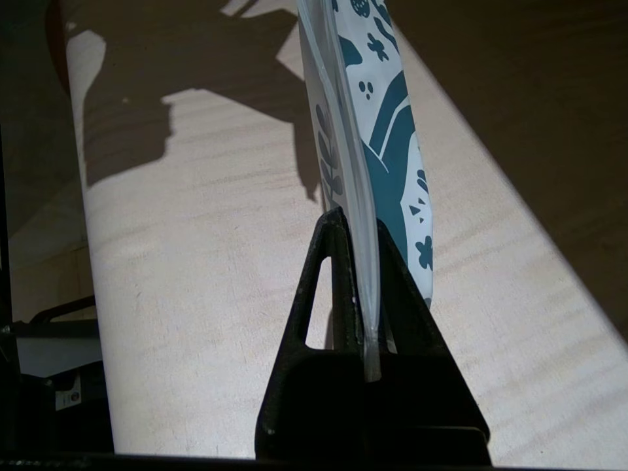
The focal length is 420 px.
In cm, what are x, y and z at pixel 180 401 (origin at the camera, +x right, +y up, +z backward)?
(-5.4, -6.8, -17.0)

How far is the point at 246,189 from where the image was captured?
0.21m

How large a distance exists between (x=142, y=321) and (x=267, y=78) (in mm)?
153

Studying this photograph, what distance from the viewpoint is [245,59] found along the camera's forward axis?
0.26m

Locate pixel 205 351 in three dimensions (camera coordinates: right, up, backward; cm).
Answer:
(-4.6, -4.9, -17.8)

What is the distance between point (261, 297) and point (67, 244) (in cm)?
102.0

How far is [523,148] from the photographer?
21.2 cm

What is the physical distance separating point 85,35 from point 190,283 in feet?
0.69

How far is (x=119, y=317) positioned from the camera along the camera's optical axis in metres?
0.19

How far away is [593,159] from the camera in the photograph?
0.673 ft

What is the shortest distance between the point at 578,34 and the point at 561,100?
0.06 m

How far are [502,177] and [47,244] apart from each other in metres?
1.11

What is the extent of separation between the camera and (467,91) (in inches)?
9.17

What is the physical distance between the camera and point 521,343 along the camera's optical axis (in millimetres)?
169

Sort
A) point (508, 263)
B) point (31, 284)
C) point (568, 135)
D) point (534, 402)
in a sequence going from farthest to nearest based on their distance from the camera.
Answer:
point (31, 284), point (568, 135), point (508, 263), point (534, 402)

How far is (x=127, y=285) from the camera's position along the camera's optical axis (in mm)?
196

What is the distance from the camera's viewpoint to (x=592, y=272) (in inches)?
7.07

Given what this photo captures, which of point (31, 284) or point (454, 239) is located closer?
point (454, 239)

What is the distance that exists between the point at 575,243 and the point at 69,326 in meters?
0.75

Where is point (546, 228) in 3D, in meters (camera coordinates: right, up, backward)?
(0.106, 0.003, -0.191)

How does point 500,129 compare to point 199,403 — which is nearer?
point 199,403

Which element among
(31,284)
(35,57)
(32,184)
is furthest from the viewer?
(35,57)

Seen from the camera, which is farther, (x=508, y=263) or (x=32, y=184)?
(x=32, y=184)
